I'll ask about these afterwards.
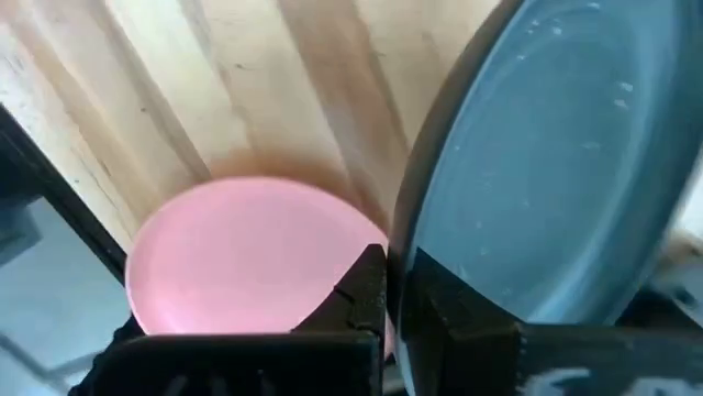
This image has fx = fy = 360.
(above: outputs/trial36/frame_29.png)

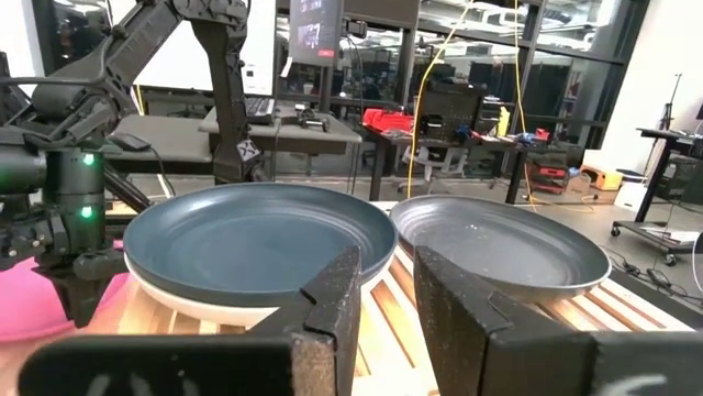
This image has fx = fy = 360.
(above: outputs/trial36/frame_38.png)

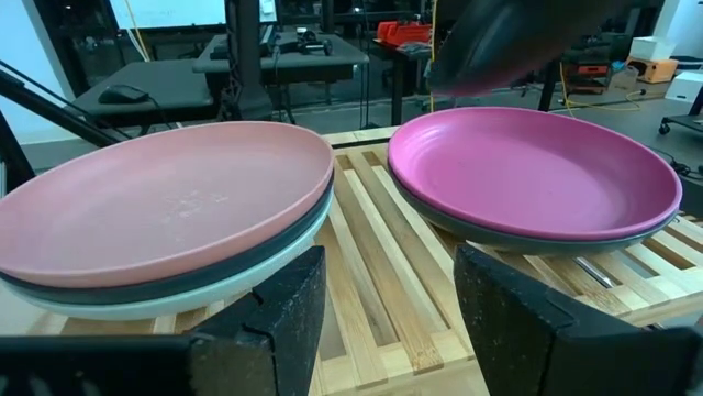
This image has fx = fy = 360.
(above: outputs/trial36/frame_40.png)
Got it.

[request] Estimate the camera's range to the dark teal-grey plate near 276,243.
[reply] 0.180m
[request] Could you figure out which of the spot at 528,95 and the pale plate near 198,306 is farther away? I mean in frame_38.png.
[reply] The spot at 528,95
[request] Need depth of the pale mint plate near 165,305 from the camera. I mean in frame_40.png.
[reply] 0.161m
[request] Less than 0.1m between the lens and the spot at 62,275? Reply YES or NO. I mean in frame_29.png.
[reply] NO
